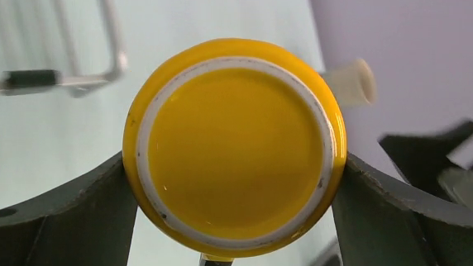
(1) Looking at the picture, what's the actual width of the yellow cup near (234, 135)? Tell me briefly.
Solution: In reality, the yellow cup near (234, 135) is 8.1 centimetres wide.
